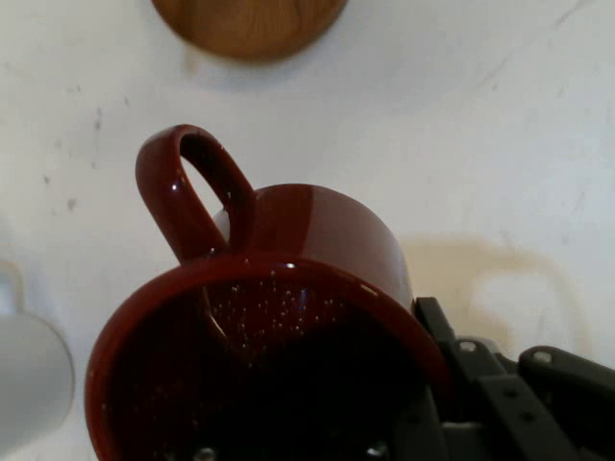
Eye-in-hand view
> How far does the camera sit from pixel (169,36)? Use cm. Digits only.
40.4
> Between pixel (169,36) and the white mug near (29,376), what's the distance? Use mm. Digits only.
250
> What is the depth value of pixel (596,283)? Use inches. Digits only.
13.3
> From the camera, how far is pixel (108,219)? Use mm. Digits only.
415
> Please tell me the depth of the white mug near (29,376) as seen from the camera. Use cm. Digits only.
39.4
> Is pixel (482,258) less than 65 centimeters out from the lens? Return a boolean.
True
